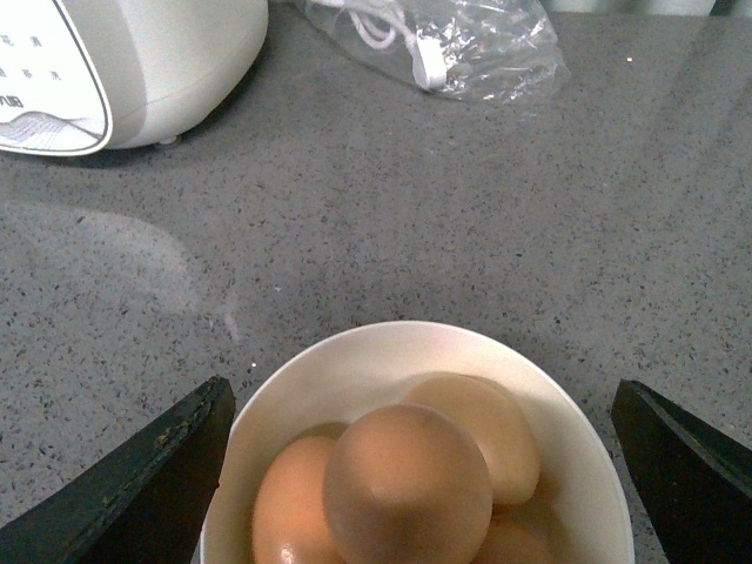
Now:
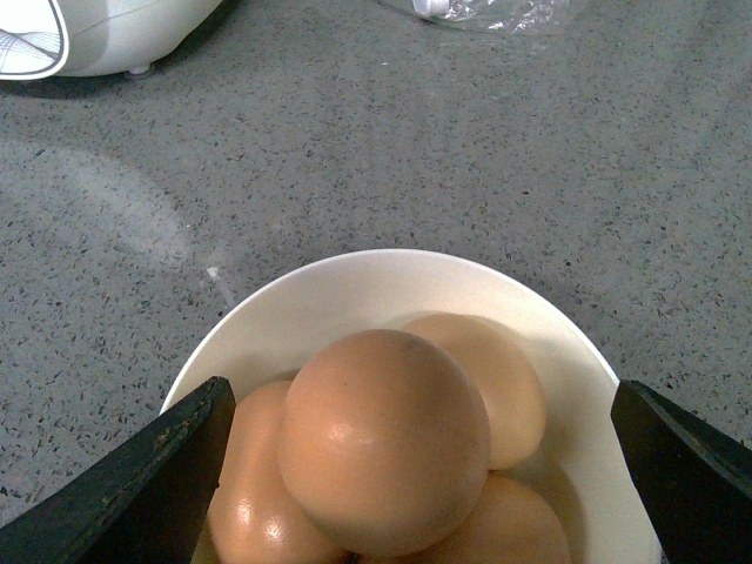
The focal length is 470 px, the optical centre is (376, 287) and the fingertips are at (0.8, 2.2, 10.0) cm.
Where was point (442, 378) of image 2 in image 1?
[455, 449]
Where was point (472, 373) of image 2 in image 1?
[475, 432]
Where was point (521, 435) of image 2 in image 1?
[518, 484]
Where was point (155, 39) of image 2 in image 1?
[184, 116]
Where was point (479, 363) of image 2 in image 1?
[481, 422]
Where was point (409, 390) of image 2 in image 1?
[426, 456]
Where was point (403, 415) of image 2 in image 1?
[425, 481]
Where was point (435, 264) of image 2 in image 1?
[442, 335]
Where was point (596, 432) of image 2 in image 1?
[582, 480]
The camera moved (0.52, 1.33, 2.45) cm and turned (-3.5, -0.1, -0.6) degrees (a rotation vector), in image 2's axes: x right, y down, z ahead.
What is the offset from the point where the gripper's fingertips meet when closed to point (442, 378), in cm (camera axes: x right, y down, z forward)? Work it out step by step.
Same point in image 1: (455, 449)
Lens distortion: small
With the camera's turn undone = (455, 449) rotated by (3.5, 0.1, 0.6) degrees = (453, 418)
Disparity in y = 418 - 378 = 40 px
Pixels from centre = 418 - 287 = 131 px
Depth = (focal length × move down - pixels from centre × move ahead) / disparity = (470 × 1.33 - 131 × 2.45) / 40 = (625.1 - 320.95) / 40 = 304.15 / 40 = 7.6 cm
Right of the camera = (x - centre x) × depth / focal length = (442 - 376) × 7.6 / 470 = 1.1 cm
Down from the camera = (y - centre y) × depth / focal length = (378 - 287) × 7.6 / 470 = 1.5 cm
Offset = (right, down, depth) - fingertips = (1.1, 1.5, 7.6) - (0.8, 2.2, 10.0) = (0.3, -0.7, -2.4) cm
Is that point where the fingertips would close? no
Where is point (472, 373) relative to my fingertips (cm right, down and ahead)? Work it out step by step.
Same point in image 1: (475, 432)
Lens distortion: small
With the camera's turn undone = (475, 432) rotated by (3.5, 0.1, 0.6) degrees = (473, 402)
Disparity in y = 402 - 373 = 29 px
Pixels from centre = 402 - 287 = 115 px
Depth = (focal length × move down - pixels from centre × move ahead) / disparity = (470 × 1.33 - 115 × 2.45) / 29 = (625.1 - 281.75) / 29 = 343.35 / 29 = 11.8 cm
Right of the camera = (x - centre x) × depth / focal length = (472 - 376) × 11.8 / 470 = 2.4 cm
Down from the camera = (y - centre y) × depth / focal length = (373 - 287) × 11.8 / 470 = 2.2 cm
Offset = (right, down, depth) - fingertips = (2.4, 2.2, 11.8) - (0.8, 2.2, 10.0) = (1.6, 0.0, 1.8) cm
Is that point where the fingertips would close? no
